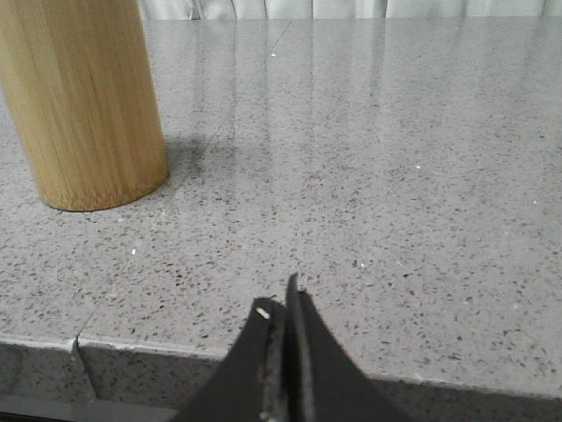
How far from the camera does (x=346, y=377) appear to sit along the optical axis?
78 mm

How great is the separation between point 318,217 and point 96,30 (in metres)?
0.15

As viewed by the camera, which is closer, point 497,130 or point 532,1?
point 497,130

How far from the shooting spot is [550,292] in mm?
204

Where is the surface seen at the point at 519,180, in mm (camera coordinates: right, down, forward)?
(142, -18, 284)

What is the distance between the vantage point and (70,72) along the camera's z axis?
9.10 inches

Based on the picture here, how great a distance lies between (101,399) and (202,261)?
7.3 cm

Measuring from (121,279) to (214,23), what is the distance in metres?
0.58

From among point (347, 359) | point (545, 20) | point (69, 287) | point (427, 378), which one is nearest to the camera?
point (347, 359)

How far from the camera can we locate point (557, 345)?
7.11 inches

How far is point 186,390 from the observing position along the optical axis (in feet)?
0.63

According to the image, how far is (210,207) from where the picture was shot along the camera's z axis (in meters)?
0.27

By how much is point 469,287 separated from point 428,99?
0.782 ft

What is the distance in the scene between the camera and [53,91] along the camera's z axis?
9.20 inches

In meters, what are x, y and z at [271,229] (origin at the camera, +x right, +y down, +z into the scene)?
(-0.005, 0.010, 0.252)

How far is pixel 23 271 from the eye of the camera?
0.750ft

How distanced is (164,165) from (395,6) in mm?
526

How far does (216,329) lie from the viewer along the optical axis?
7.60 inches

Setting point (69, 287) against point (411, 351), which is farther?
point (69, 287)

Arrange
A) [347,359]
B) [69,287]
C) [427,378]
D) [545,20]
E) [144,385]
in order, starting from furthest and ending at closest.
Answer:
[545,20] → [69,287] → [144,385] → [427,378] → [347,359]

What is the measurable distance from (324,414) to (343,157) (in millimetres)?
263

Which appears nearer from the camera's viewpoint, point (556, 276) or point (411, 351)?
point (411, 351)

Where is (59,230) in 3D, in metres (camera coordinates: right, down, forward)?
(-0.122, 0.010, 0.258)
